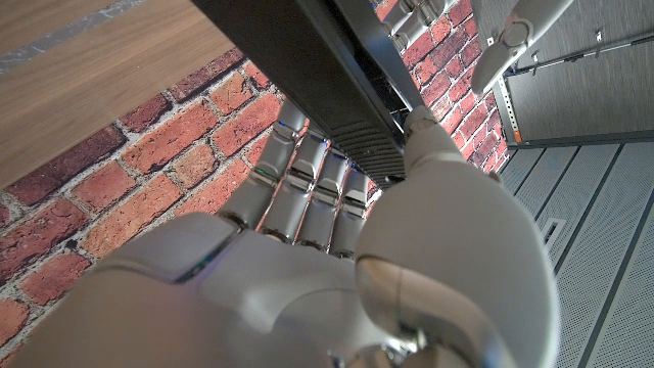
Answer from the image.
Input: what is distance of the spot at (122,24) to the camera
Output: around 0.25 metres
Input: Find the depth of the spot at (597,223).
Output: around 1.20 metres
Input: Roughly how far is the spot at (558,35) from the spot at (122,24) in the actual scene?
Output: around 2.16 metres
